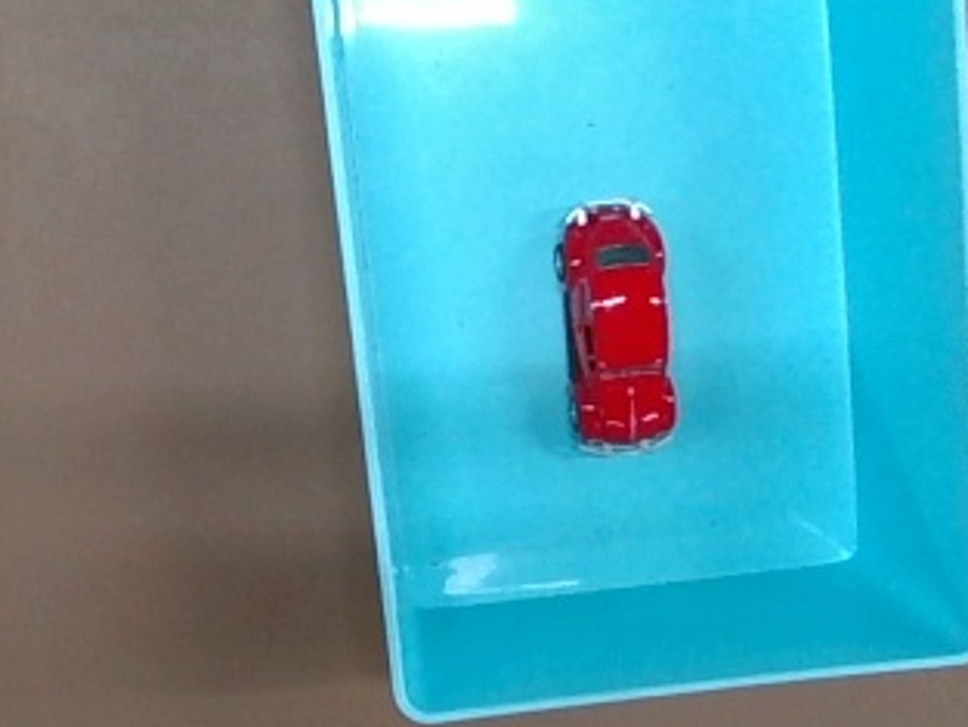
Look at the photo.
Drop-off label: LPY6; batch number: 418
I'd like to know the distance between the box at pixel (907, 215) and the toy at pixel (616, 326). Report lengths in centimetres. 12.7 cm
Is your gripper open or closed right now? Can't tell, gripper not visible
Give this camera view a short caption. Red toy car in a blue bin
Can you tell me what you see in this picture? I see a small red toy car sitting in a light blue plastic bin on a brown surface.
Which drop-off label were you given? The drop-off label is LPY6.
